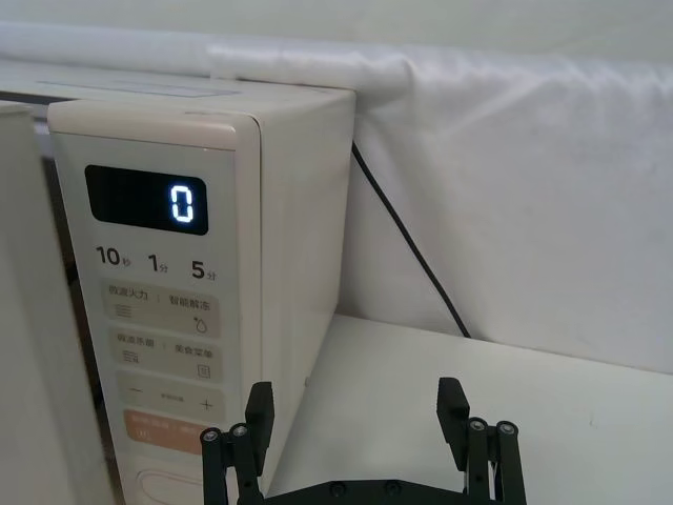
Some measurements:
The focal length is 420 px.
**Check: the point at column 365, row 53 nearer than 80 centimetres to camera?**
Yes

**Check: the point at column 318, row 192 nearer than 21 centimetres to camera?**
No

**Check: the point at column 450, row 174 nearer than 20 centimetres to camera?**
No

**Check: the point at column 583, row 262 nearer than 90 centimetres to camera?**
Yes

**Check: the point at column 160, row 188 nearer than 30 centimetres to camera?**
Yes

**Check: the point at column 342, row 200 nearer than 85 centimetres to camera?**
Yes

